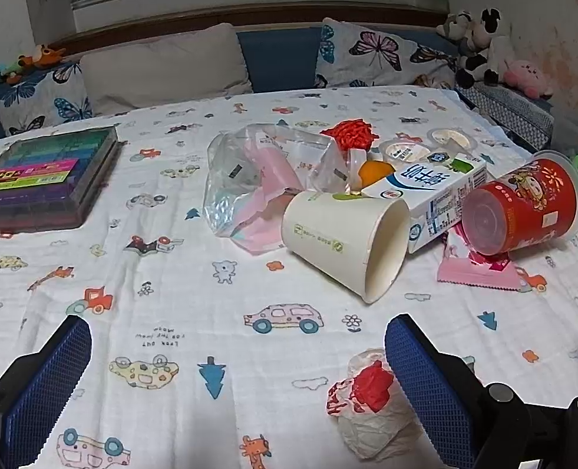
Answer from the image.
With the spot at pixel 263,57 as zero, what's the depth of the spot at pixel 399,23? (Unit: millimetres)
256
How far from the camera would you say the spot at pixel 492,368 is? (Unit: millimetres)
215
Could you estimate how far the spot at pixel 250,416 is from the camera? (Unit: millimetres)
198
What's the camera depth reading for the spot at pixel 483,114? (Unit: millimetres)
1191
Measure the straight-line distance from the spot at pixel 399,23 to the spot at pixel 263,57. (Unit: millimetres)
810
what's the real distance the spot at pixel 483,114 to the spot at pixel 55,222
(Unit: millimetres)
1390
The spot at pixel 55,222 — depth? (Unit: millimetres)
344
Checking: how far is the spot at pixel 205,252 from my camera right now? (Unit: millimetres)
317
